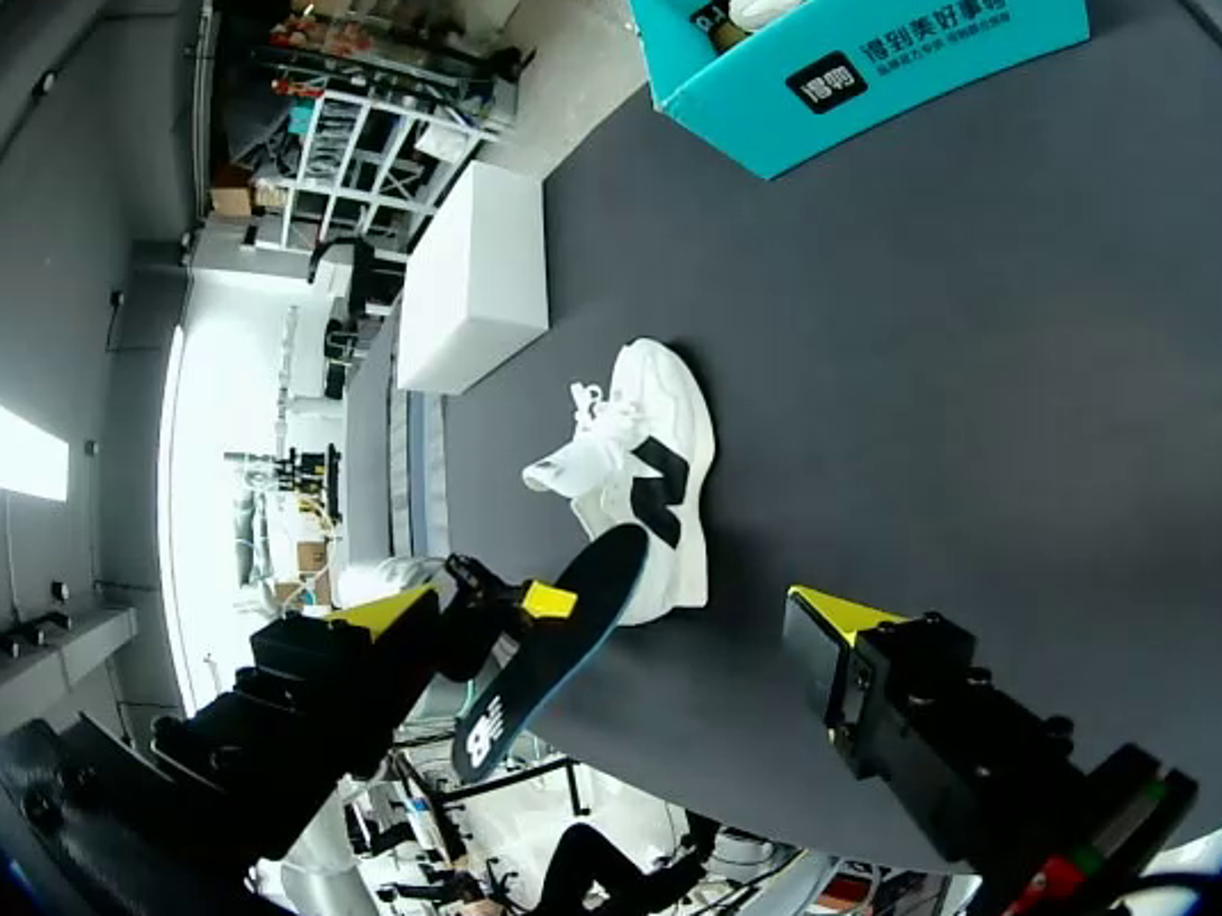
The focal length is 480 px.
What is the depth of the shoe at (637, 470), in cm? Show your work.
Real size ≈ 22.2 cm
Edges: (578, 385), (705, 567)
Size in the image = sqrt((705 - 578)^2 + (567 - 385)^2) = 222 px
Depth = focal length * real size / size in the image = 480 * 22.2 / 222 = 48.0 cm
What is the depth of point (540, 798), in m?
2.132
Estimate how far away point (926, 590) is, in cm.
29.4
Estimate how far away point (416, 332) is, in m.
0.832
